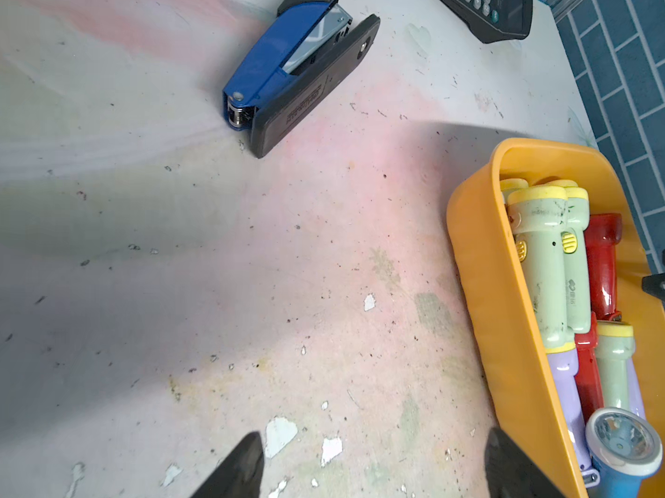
Question: Tell me how to nudge the arm so it's aiming right at the blue-and-black stapler at [307, 52]. Tell me briefly.
Answer: Roughly 4.8 cm to the left and 10.8 cm up.

Question: What's the camera depth reading for the blue-and-black stapler at [307, 52]? Tell me briefly.
Answer: About 22.6 cm from the camera.

